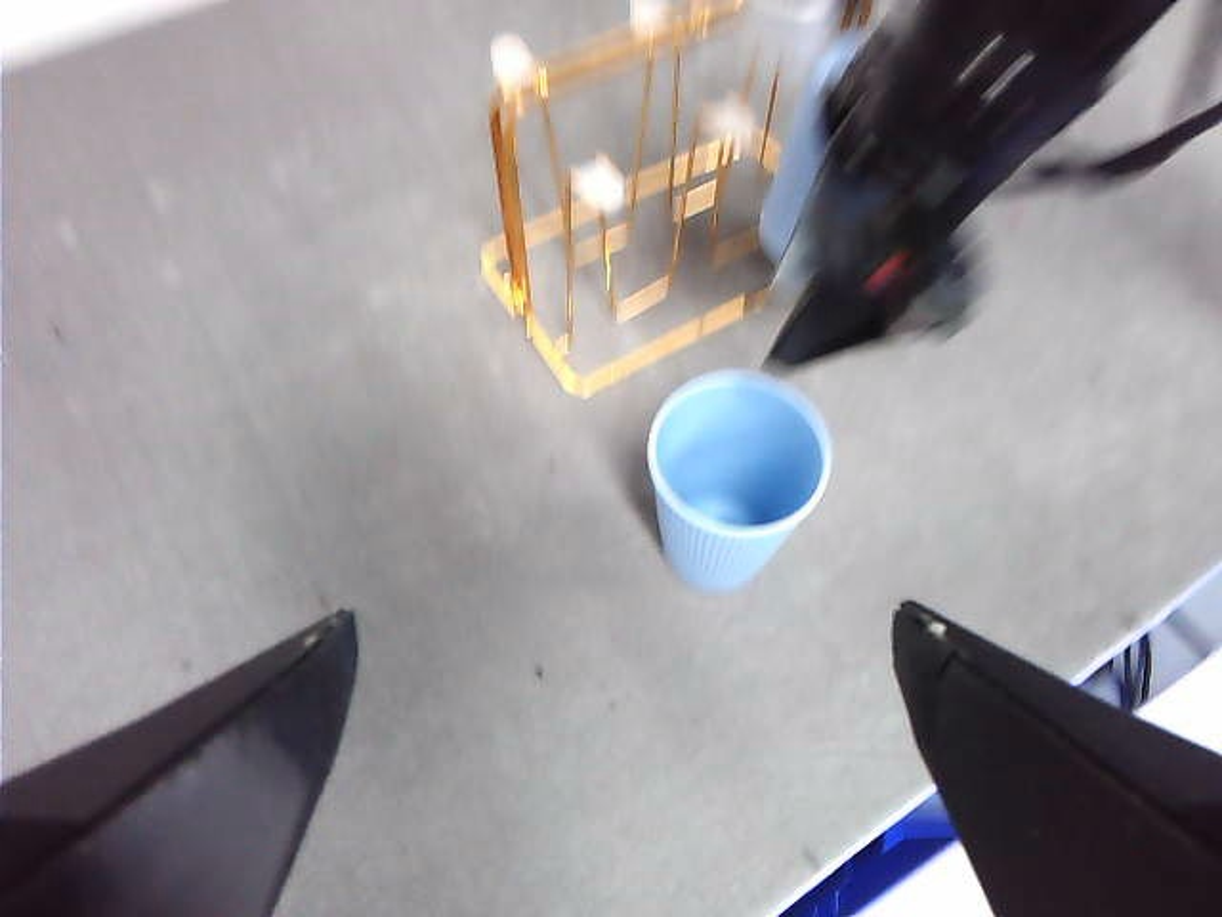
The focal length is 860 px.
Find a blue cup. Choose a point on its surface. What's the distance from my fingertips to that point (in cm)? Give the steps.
Where the fingertips would meet: at (625, 634), depth ≈ 13.3 cm
Blue cup: at (739, 447), depth ≈ 46.0 cm
Forward = object depth - fingertip depth = 46.0 - 13.3 = 32.7 cm
Right of the fingertips ≈ 6.1 cm
Down from the fingertips ≈ -3.3 cm
Distance = √(forward² + right² + down²) = √(32.7² + 6.1² + (-3.3)²) = 33.4 cm
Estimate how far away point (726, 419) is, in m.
0.440
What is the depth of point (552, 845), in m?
0.418
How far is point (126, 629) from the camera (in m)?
0.462
